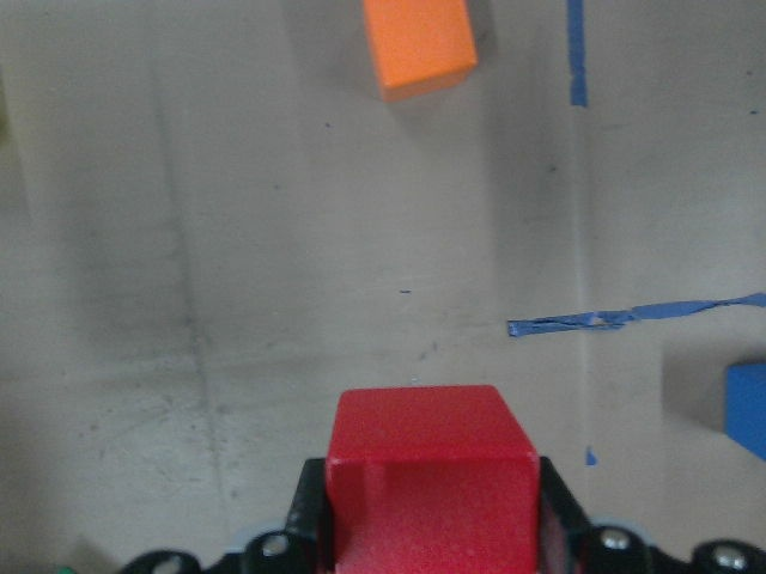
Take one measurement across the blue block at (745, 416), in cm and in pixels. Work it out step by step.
Physical size ≈ 5.2 cm
Endpoints: (745, 365), (745, 446)
Size in the image = 446 - 365 = 81 px
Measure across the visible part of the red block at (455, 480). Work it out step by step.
Physical size ≈ 4.9 cm
Endpoints: (327, 480), (537, 480)
Size in the image = 537 - 327 = 210 px
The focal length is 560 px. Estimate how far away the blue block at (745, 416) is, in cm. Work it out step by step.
Depth = focal length * physical size / size in the image = 560 * 5.2 / 81 = 36.0 cm
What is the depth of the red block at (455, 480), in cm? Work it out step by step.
Depth = focal length * physical size / size in the image = 560 * 4.9 / 210 = 13.1 cm
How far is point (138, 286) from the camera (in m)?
0.357
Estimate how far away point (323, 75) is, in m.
0.337
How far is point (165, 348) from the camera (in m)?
0.365
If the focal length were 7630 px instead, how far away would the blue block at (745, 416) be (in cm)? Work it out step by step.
Depth = focal length * physical size / size in the image = 7630 * 5.2 / 81 = 489.8 cm
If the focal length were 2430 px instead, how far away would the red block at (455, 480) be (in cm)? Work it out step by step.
Depth = focal length * physical size / size in the image = 2430 * 4.9 / 210 = 56.7 cm
